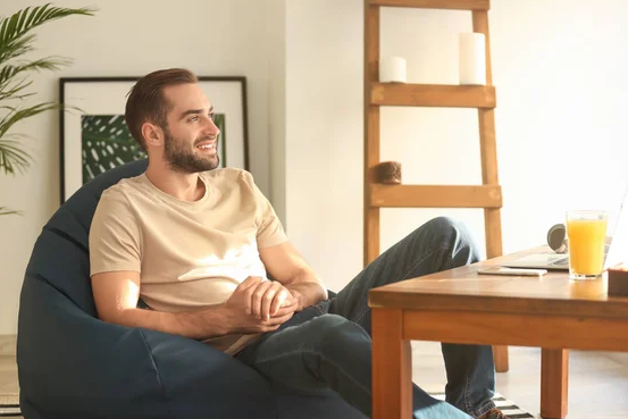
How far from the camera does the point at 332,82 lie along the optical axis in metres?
3.97

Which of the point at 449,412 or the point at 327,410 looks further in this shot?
the point at 327,410

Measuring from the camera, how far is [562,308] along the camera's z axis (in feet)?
4.82

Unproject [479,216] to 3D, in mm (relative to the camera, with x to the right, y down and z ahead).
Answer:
(719, 30, 4210)

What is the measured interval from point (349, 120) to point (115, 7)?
1.16 meters

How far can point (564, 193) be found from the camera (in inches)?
167

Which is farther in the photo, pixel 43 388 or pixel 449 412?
pixel 43 388

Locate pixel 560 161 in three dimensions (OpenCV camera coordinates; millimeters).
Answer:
(1076, -208, 4236)

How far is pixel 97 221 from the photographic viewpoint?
7.49 feet

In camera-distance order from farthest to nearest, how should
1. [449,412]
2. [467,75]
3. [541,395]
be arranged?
[467,75] > [541,395] > [449,412]

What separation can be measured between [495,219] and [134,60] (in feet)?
5.57

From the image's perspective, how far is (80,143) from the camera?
4161 millimetres

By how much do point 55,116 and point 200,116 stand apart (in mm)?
1943

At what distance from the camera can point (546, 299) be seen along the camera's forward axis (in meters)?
1.48

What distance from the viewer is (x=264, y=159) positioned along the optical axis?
14.0 ft

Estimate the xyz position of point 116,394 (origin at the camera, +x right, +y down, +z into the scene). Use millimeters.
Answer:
(-416, 390, 2047)

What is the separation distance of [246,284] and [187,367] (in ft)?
0.73

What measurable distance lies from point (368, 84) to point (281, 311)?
169cm

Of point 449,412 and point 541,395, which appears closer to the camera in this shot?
point 449,412

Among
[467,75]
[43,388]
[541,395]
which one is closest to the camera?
[43,388]

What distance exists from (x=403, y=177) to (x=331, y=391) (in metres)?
2.01

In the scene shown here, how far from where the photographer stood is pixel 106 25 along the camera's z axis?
13.9 ft

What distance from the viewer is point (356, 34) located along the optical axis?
4.00 metres
